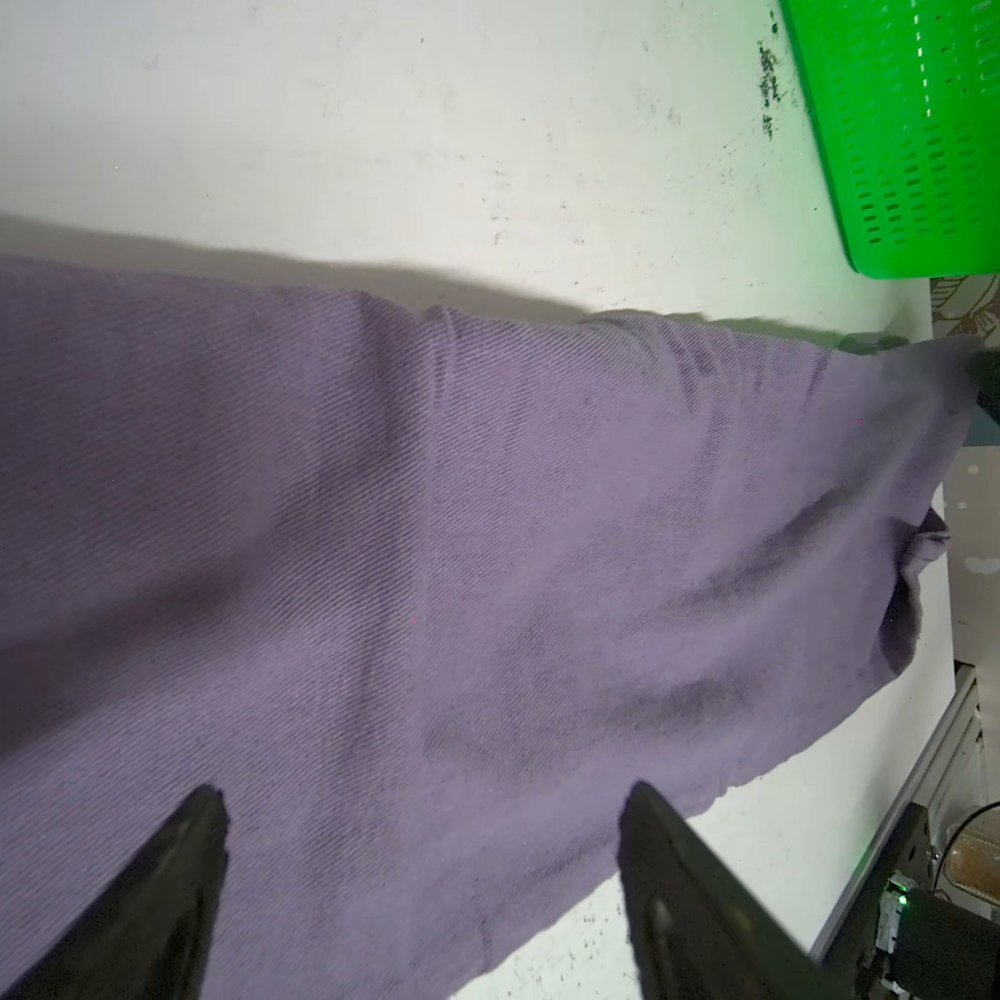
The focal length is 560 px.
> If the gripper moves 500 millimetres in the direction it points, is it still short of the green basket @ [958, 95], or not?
no
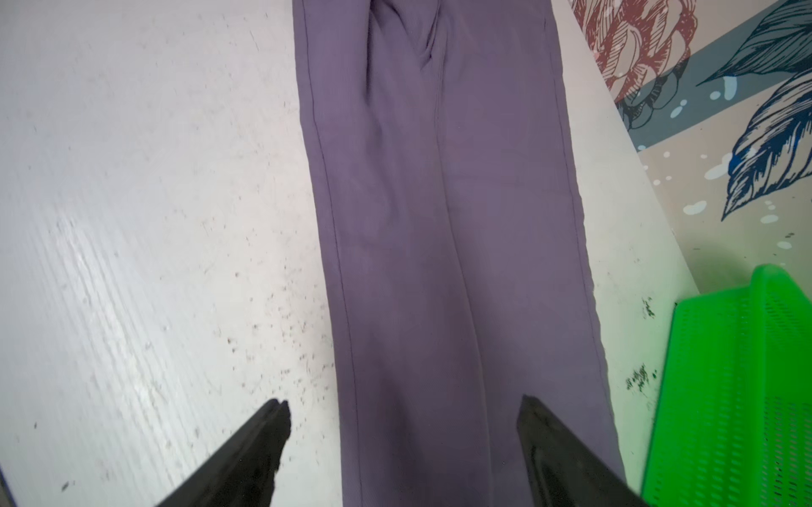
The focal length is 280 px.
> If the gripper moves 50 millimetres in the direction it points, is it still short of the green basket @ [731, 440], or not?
yes
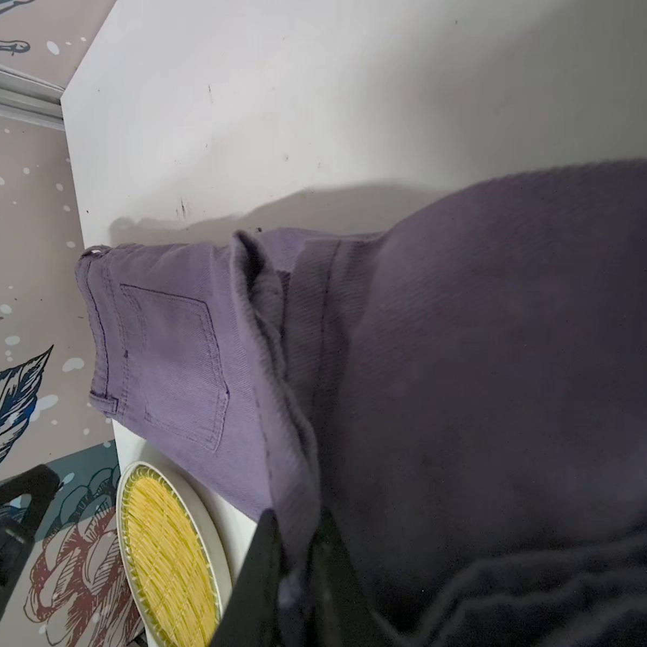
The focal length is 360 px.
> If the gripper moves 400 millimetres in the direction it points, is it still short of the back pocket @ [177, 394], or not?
no
